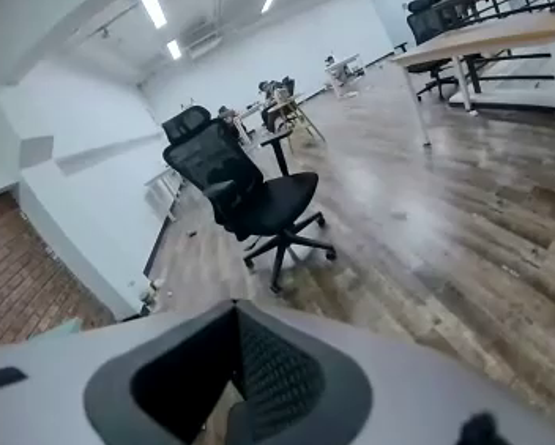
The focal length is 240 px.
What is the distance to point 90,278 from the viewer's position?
58.13 inches

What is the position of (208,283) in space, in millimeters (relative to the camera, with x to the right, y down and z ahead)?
(-524, 487, 1821)

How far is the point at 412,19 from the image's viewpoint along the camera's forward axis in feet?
7.363

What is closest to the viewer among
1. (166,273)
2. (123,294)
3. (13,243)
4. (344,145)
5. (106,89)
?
(13,243)

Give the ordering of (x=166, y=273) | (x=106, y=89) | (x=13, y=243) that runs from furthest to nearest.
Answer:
(x=106, y=89) → (x=166, y=273) → (x=13, y=243)

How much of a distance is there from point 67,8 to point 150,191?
120.62 inches

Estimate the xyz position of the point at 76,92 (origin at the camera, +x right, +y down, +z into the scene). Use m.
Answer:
(-2.659, -1.692, 2.191)

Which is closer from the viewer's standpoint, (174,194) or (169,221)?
(169,221)

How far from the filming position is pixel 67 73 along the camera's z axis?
2.077 meters

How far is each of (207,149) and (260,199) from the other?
47.7 cm

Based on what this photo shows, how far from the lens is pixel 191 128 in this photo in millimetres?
1387

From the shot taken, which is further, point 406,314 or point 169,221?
point 169,221

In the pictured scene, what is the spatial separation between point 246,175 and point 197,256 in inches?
44.34

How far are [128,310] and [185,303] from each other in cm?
49.4

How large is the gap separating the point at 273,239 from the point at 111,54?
186.11 inches

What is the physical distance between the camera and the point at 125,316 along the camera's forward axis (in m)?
1.691

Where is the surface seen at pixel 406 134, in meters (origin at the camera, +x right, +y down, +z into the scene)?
(1.320, -0.833, 2.225)

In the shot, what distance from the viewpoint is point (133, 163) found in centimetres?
342.7

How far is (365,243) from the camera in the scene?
143.8cm

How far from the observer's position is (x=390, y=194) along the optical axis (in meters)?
1.677

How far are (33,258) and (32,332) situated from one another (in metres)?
0.509

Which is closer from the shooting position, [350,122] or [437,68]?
[437,68]

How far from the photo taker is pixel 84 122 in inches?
85.42
